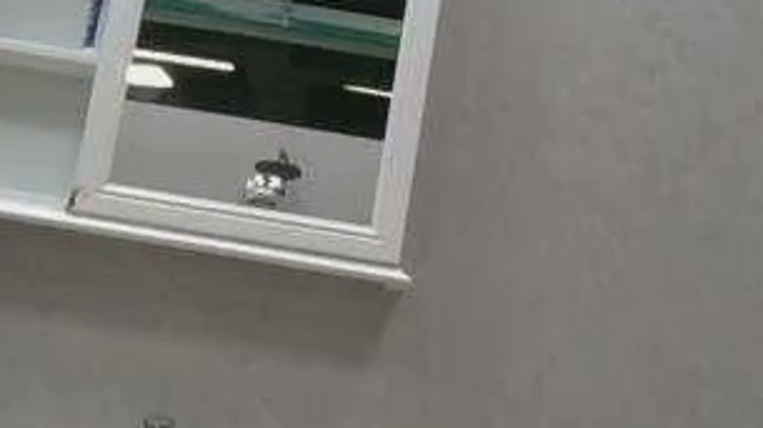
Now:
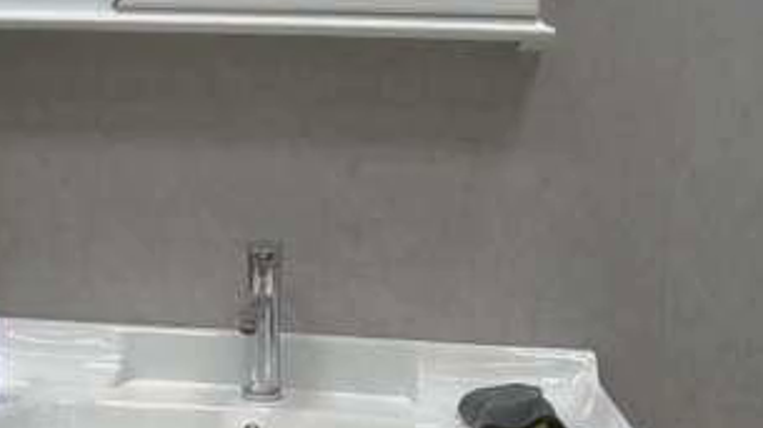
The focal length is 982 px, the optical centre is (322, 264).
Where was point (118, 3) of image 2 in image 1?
[70, 208]
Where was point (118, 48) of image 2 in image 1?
[64, 243]
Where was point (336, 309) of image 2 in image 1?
out of view
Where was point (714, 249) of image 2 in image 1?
out of view
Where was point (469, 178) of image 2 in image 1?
[333, 384]
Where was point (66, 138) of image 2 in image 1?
[4, 308]
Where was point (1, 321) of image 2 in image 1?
out of view
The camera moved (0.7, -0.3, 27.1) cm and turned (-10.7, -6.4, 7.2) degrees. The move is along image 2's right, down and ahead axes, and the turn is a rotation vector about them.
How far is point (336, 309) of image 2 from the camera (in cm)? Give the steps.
Match in image 1: out of view, so can't triangulate
Depth ≈ 125.0 cm
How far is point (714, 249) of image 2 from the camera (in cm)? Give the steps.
Match in image 1: out of view, so can't triangulate
Depth ≈ 119.1 cm
